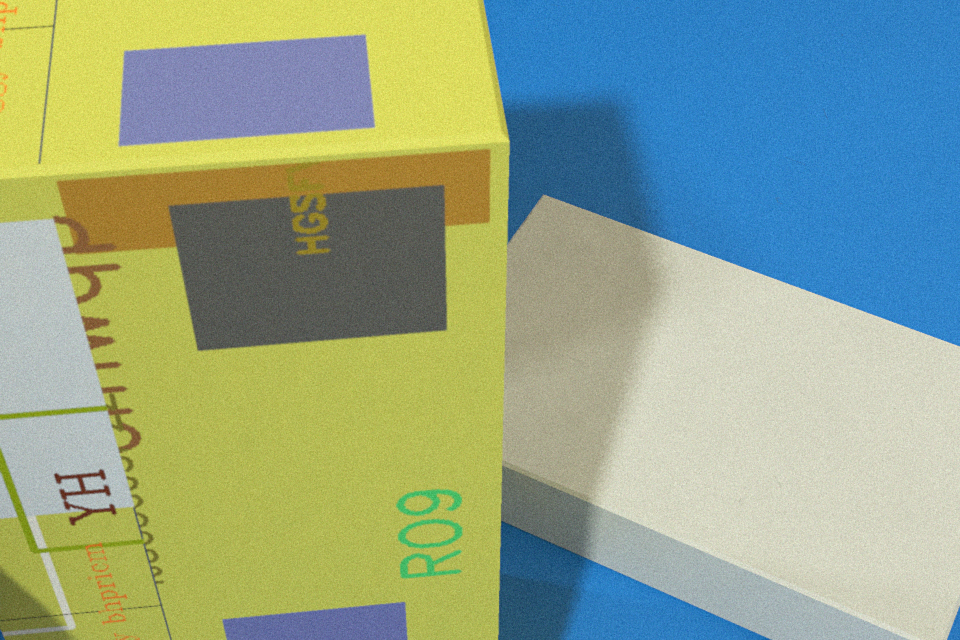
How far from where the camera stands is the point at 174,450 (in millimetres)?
204

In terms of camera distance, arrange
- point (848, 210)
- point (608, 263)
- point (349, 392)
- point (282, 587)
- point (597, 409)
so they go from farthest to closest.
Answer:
point (848, 210) → point (608, 263) → point (597, 409) → point (282, 587) → point (349, 392)

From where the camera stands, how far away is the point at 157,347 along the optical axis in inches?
7.41

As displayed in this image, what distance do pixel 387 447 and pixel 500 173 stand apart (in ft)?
0.165

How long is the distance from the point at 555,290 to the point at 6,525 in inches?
7.72

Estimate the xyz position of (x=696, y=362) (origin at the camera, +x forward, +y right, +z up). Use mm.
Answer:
(371, 51, -10)

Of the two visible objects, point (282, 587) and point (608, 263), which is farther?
point (608, 263)

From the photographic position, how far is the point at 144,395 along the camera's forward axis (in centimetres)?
19.5

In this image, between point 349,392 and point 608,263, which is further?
point 608,263

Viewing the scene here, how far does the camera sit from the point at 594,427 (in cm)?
35.8

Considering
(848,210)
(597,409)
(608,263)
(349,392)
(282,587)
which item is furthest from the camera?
(848,210)

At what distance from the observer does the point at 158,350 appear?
189 millimetres

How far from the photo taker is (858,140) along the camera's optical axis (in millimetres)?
458

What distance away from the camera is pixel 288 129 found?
170mm

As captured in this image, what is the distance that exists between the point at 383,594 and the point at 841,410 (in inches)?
6.34

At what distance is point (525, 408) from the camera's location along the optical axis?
0.362 m

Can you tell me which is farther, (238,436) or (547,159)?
(547,159)

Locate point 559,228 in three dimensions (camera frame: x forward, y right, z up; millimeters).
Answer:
(400, 20, 23)

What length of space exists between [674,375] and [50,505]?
190mm

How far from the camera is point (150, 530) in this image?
0.216 meters

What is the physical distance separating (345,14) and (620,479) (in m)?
0.186

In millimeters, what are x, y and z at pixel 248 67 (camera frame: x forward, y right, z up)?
(177, -26, 28)

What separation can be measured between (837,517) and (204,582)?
16.4cm
